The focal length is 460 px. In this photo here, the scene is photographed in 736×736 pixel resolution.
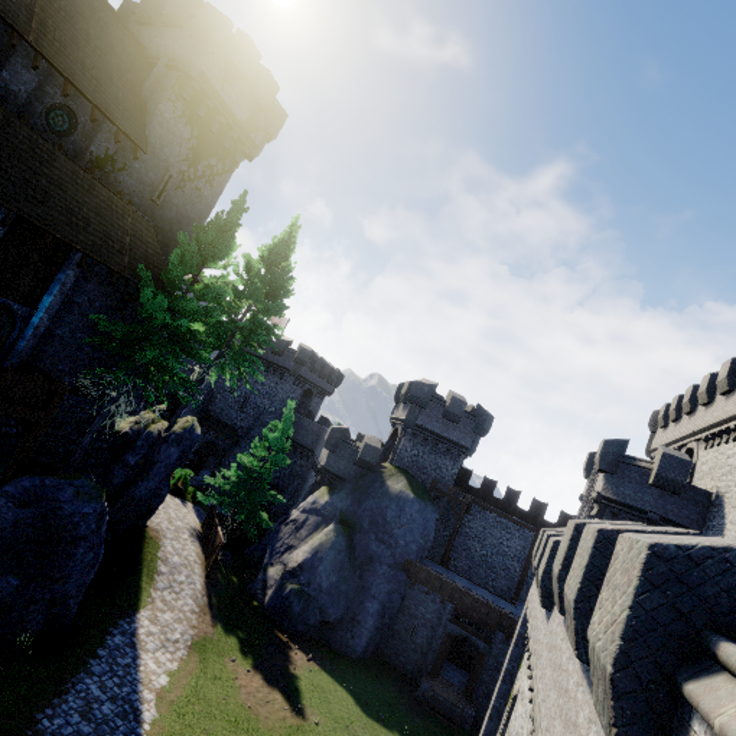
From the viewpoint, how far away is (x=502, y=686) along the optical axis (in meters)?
20.2

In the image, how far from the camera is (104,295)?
20.1 meters

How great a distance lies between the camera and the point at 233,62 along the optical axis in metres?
23.9

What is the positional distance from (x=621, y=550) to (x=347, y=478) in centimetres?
3072

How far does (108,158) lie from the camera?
68.4 feet

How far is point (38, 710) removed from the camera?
49.8ft

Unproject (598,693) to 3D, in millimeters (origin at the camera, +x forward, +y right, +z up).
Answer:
(4784, 2279, -3207)

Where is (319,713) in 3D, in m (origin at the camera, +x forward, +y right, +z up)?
(21.25, -2.15, -15.11)

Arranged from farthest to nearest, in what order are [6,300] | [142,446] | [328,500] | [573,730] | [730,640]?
[328,500] > [142,446] > [6,300] > [573,730] > [730,640]

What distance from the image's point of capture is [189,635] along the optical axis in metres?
22.2

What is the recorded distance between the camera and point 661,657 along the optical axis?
4.06 m

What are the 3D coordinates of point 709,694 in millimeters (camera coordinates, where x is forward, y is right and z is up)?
(3433, 2426, -2311)

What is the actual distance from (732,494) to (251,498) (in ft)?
93.1

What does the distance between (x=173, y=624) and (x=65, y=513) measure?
30.1 feet

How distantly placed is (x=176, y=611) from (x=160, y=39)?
29077mm

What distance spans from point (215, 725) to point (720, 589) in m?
20.0

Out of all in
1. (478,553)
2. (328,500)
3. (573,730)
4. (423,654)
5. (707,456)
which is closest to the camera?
(573,730)

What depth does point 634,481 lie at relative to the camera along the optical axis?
25546 mm

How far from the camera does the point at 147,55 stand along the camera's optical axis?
76.4ft

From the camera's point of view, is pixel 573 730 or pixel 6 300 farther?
pixel 6 300

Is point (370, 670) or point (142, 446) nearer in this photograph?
point (142, 446)

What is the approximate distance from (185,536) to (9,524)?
1430cm
